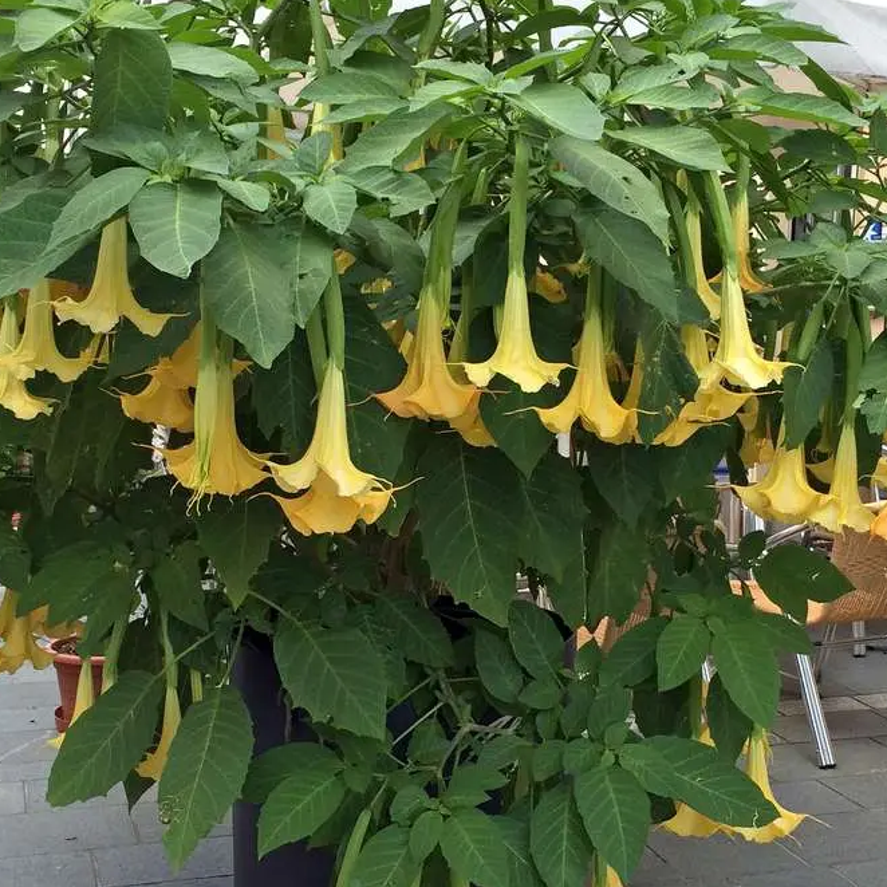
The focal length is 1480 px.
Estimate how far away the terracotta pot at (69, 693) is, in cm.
440.6
